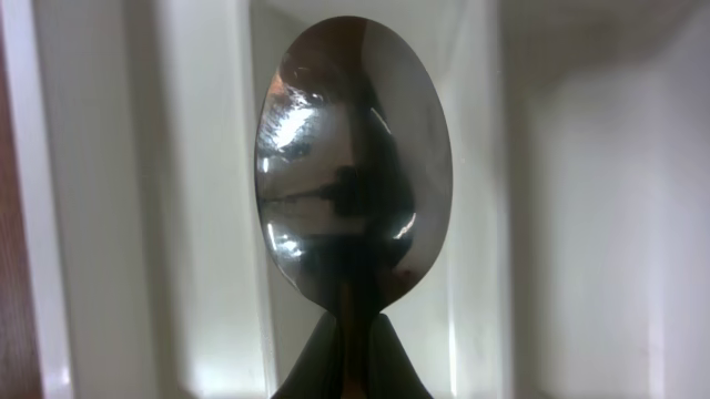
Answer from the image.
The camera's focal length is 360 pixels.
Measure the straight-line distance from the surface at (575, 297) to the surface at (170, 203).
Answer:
0.236 metres
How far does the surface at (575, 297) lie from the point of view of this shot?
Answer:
0.193 metres
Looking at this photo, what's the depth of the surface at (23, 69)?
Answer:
0.205 metres
